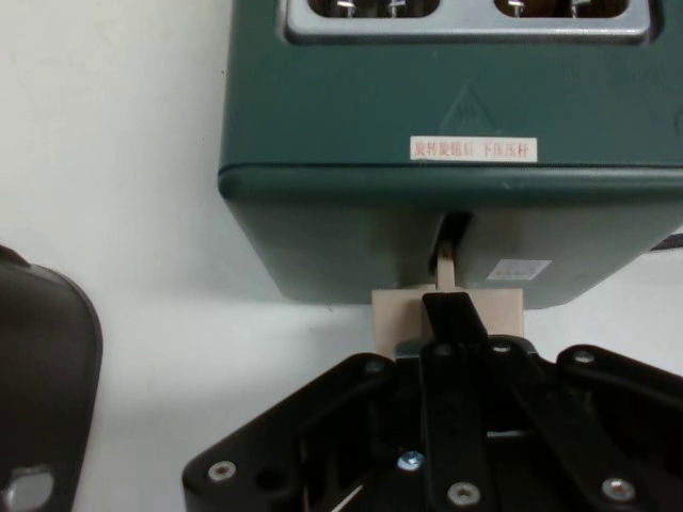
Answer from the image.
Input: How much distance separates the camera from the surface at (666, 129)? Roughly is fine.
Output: ~6in
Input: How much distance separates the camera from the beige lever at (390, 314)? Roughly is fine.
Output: ~9in
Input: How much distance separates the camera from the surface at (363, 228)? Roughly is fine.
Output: ~7in
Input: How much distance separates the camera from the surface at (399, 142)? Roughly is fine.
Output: ~6in
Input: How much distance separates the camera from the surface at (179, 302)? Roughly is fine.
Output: ~12in
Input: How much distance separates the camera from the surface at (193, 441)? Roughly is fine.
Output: ~12in
